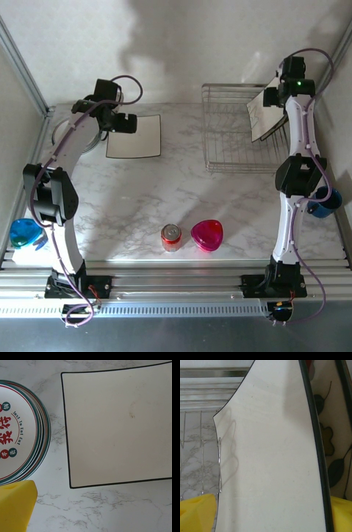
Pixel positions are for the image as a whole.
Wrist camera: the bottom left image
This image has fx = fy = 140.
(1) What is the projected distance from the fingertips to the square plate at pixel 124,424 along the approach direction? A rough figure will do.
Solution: 19 cm
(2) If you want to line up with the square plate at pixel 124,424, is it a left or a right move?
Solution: right
